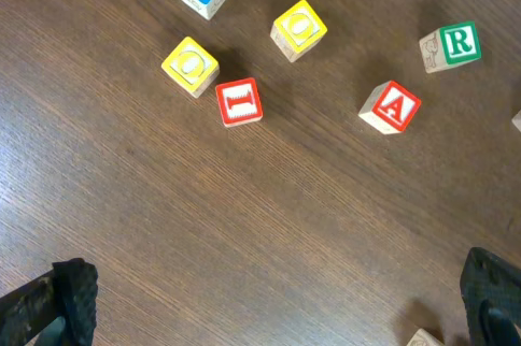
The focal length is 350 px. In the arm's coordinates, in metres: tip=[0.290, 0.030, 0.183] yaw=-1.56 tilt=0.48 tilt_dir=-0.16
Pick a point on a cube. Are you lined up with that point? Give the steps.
Cube: pixel (297, 32)
Where the gripper would land: (247, 199)
Error right in the picture ≈ 0.035 m
Error up in the picture ≈ 0.128 m
Picture right, in the arm's axes = (cos(yaw), sin(yaw)) = (cos(-1.56), sin(-1.56)) = (0.011, -1.000)
Picture up, in the arm's axes = (-sin(yaw), cos(yaw)) = (1.000, 0.011)
Move = error right · picture right + error up · picture up = 0.035 · (0.011, -1.000) + 0.128 · (1.000, 0.011) = (0.128, -0.034) m
New position = tip + move = (0.290, 0.030) + (0.128, -0.034) = (0.418, -0.004) m
Length of the move = √(0.128² + (-0.034)²) = 0.132 m
Lined up (within 0.02 m)? 0.132 ≥ 0.02, so no
